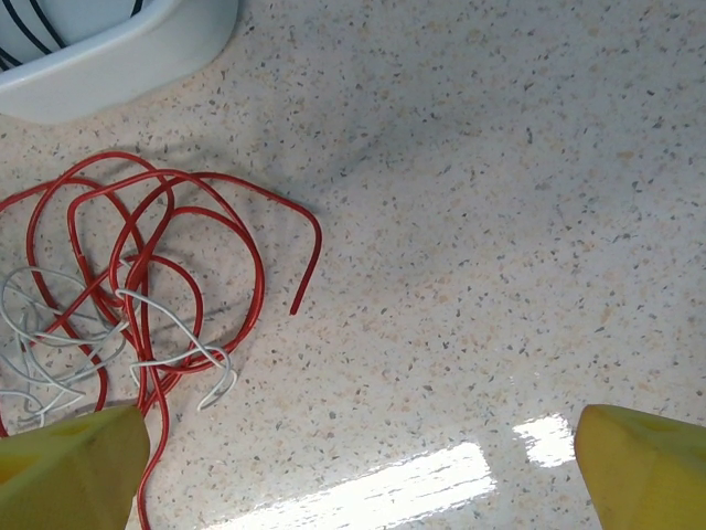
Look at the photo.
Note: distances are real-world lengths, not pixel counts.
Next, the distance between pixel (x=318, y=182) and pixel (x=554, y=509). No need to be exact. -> Looks like 198 mm.
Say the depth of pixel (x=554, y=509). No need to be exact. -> Close to 207 mm.
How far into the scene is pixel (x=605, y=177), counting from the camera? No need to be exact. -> About 204 mm from the camera.
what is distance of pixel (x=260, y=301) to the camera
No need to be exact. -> Roughly 220 mm from the viewpoint.
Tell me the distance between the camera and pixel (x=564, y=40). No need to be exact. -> It's roughly 206 mm from the lens.
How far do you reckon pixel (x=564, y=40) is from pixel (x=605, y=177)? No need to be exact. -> I'd say 69 mm.
